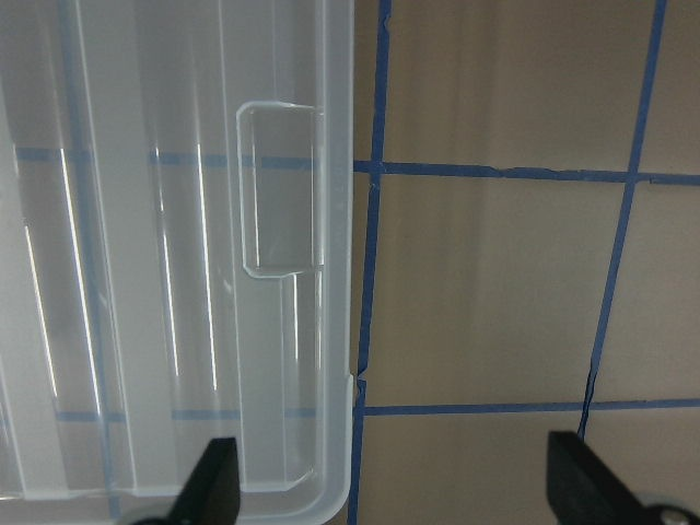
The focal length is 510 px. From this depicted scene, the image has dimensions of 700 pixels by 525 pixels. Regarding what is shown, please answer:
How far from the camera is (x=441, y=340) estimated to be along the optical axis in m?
0.493

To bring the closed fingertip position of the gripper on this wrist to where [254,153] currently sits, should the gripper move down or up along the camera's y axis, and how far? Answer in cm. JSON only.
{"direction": "up", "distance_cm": 14.8}

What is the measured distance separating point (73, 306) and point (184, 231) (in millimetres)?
119

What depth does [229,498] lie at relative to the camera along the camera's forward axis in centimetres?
13.4

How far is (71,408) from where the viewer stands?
0.469 metres

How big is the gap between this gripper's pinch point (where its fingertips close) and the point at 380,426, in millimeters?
370

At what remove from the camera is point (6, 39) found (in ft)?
1.241

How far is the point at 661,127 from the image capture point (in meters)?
0.456

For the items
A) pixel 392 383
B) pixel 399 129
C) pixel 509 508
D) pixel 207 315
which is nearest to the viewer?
pixel 399 129

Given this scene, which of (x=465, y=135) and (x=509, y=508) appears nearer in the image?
(x=465, y=135)

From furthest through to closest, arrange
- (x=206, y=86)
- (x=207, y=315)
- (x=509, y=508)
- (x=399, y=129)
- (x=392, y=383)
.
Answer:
(x=509, y=508) > (x=392, y=383) > (x=207, y=315) > (x=399, y=129) > (x=206, y=86)

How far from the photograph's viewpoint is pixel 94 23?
38.3cm

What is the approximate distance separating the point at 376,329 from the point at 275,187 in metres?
0.163

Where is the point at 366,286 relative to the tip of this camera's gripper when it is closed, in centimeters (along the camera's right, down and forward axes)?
(0.2, -3.6, 30.9)

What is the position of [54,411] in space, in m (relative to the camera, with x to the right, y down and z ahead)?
(-0.270, 0.135, 0.459)

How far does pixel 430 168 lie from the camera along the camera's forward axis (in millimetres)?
444

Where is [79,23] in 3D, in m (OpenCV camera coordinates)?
(-0.206, -0.180, 0.381)

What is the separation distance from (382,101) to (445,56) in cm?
6.3

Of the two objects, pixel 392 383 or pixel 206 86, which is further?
pixel 392 383

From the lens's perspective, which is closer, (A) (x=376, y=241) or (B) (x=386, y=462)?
(A) (x=376, y=241)

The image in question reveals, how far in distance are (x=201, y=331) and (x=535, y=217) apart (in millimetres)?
323

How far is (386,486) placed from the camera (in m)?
0.537

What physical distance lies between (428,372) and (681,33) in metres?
0.376

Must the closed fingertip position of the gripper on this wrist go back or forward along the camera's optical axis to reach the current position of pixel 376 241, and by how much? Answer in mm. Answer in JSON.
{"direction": "forward", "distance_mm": 298}

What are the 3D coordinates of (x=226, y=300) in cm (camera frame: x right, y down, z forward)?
(-11.3, 3.4, 45.8)

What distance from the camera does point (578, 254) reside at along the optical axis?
19.01 inches

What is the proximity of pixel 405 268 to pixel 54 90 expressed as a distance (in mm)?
321
